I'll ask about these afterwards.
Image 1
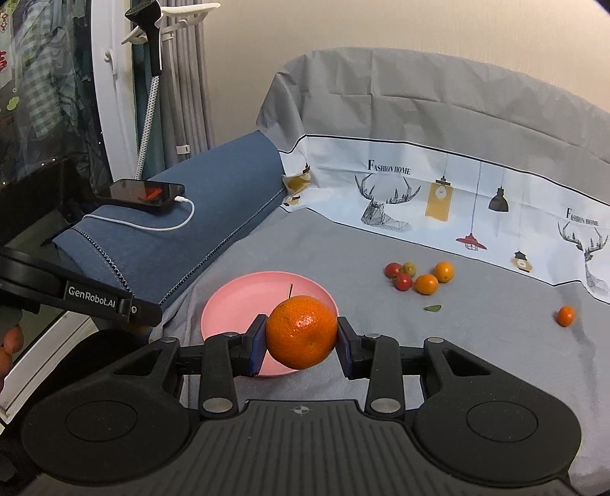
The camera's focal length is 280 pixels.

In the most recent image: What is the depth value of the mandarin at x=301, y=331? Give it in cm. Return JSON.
{"value_cm": 12.0}
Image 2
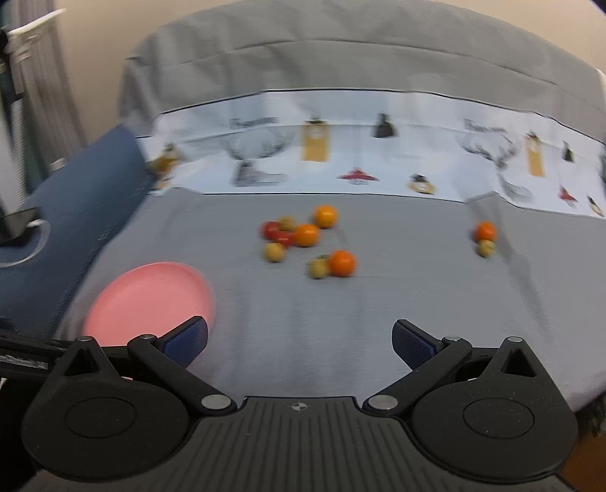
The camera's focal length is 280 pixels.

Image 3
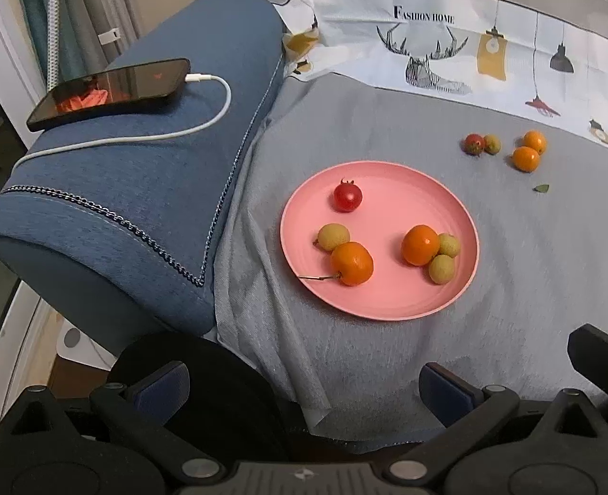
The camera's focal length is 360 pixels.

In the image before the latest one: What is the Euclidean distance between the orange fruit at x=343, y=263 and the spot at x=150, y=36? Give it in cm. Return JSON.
{"value_cm": 75.0}
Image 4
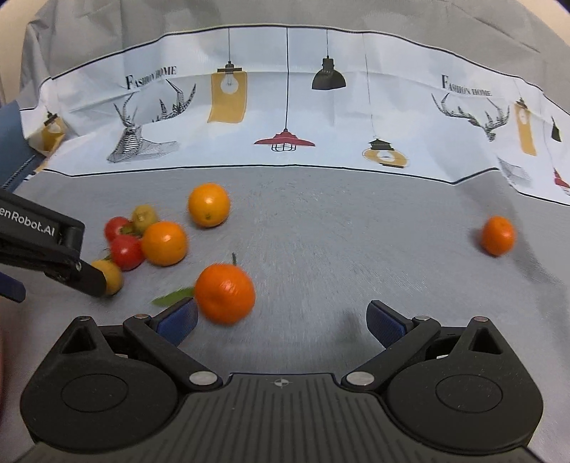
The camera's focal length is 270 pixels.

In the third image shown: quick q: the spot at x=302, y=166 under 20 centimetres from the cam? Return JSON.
{"value": false}
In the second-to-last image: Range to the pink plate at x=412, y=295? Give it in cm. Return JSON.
{"value_cm": 31.6}
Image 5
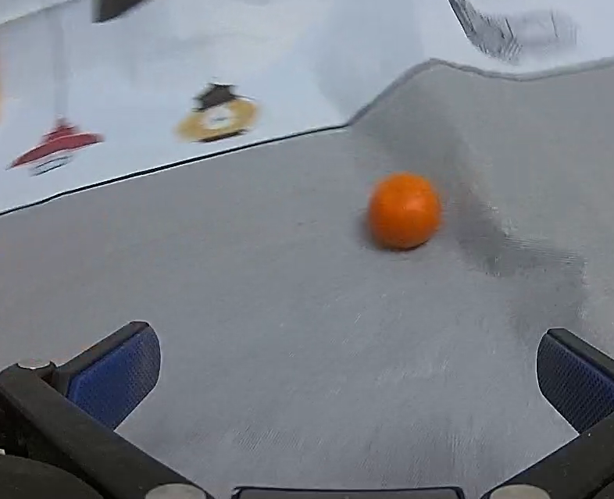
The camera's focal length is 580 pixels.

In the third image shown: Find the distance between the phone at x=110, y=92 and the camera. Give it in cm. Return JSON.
{"value_cm": 26.1}
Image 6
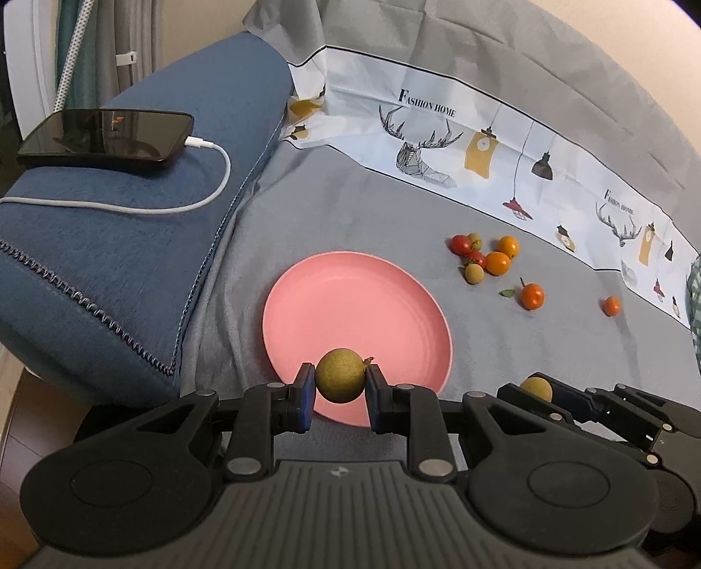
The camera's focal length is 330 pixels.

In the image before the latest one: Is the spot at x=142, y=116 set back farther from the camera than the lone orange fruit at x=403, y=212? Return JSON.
{"value": true}
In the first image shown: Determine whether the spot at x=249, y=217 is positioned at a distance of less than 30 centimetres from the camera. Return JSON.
{"value": false}
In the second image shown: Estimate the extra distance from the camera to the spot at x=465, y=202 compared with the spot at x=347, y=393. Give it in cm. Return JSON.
{"value_cm": 23.3}
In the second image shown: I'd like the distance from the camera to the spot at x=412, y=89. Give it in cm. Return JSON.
{"value_cm": 56.9}
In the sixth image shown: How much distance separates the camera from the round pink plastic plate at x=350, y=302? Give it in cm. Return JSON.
{"value_cm": 35.7}
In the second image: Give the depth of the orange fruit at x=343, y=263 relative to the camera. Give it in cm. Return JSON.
{"value_cm": 37.9}
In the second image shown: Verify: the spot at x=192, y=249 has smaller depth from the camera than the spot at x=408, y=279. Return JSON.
{"value": false}
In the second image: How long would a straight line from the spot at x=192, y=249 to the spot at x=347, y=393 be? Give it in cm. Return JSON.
{"value_cm": 33.4}
